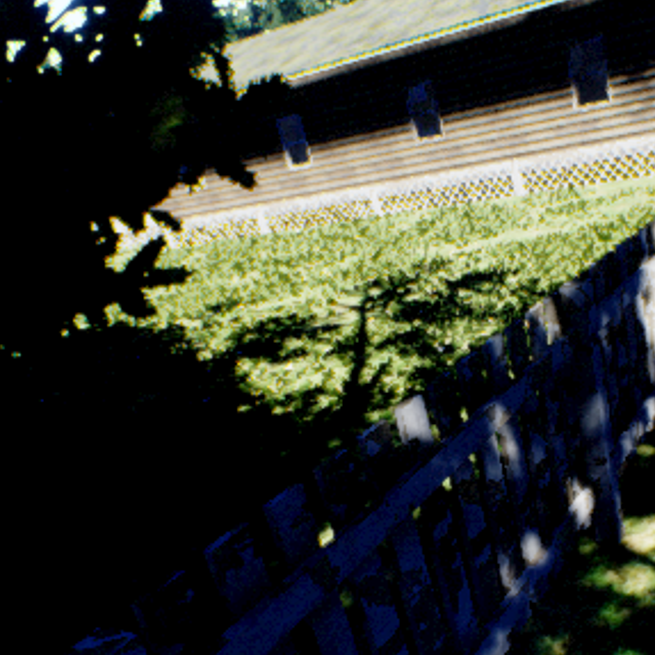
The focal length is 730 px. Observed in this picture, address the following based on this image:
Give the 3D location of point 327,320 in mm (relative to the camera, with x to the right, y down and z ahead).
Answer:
(57, -60, 11383)

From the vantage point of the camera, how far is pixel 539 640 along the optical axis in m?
3.08

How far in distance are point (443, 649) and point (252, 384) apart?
6318mm

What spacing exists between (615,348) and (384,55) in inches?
783

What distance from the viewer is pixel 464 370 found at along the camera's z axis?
2648 mm

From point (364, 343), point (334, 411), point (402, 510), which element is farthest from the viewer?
point (364, 343)

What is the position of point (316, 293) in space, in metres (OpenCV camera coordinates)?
(-0.13, -0.56, 13.91)

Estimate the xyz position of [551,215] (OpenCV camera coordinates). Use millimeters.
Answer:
(4892, -2426, 15844)

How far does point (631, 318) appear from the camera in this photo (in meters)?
4.11

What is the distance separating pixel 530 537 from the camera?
3.00 m

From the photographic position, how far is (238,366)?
9717 millimetres

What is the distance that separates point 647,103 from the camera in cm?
1794

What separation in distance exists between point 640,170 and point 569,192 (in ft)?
10.4

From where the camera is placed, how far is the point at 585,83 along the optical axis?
93.2 feet

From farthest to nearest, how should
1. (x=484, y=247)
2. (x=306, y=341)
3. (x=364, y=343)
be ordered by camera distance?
(x=484, y=247) → (x=306, y=341) → (x=364, y=343)

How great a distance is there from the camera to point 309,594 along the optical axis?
1.91 m

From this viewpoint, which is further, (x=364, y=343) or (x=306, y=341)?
(x=306, y=341)

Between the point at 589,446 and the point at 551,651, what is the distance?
1.07 meters

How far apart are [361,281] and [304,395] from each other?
654cm

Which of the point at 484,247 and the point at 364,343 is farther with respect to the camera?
the point at 484,247

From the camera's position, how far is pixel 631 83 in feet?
59.3

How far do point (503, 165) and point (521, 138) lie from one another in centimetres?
88
